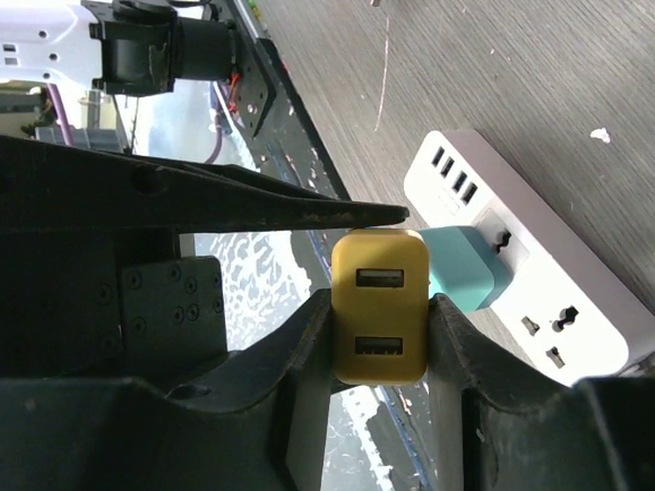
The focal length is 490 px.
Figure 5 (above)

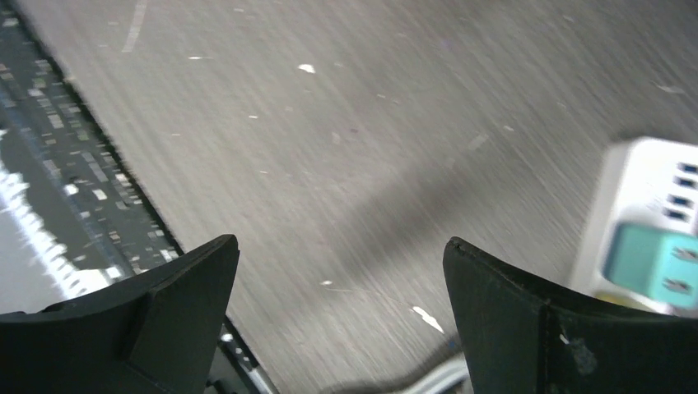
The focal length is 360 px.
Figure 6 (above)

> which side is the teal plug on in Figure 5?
Right
